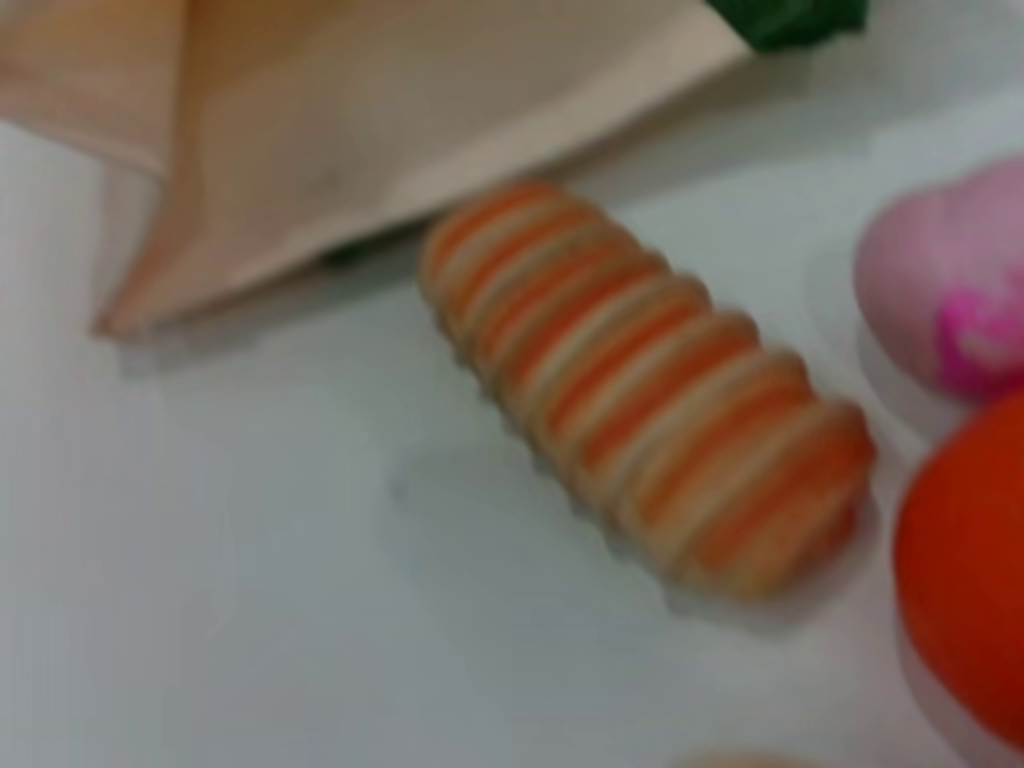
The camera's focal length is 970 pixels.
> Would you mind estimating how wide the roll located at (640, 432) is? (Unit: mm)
61
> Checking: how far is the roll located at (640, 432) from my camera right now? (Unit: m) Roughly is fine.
0.23
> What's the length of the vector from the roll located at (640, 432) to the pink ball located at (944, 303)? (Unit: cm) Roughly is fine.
8
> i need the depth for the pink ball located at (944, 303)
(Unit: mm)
229
